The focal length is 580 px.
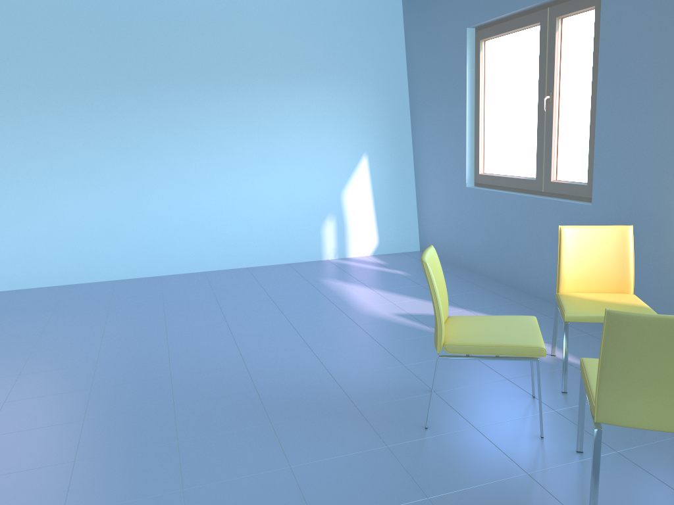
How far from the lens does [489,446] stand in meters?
2.25

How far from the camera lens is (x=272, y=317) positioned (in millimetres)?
3937

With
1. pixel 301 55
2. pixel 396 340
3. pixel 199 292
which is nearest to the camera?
pixel 396 340

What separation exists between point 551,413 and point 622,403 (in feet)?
2.73

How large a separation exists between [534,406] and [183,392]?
5.36 feet

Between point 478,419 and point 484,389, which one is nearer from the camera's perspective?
point 478,419

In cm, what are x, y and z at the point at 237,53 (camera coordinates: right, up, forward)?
(-90, 180, 527)

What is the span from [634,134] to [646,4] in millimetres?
654

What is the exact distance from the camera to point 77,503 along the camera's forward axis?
2002 mm

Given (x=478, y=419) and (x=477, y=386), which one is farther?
(x=477, y=386)

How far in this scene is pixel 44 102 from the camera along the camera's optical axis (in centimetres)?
482

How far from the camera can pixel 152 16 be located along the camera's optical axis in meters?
5.04

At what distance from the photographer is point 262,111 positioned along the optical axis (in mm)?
5358

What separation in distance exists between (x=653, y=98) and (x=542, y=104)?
0.98m

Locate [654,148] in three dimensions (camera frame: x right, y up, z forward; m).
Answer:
(1.65, 0.54, 3.04)

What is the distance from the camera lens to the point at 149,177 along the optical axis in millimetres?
5108

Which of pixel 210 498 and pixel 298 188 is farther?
pixel 298 188

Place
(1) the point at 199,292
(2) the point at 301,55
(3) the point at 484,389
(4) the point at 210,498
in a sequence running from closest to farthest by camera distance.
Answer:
(4) the point at 210,498 → (3) the point at 484,389 → (1) the point at 199,292 → (2) the point at 301,55

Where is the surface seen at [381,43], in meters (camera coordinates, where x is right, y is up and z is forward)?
(0.43, 2.04, 5.67)

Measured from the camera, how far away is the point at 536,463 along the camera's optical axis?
2123 millimetres

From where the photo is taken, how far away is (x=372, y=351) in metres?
3.26

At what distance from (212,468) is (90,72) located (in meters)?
3.94

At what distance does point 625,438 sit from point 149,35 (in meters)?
4.68
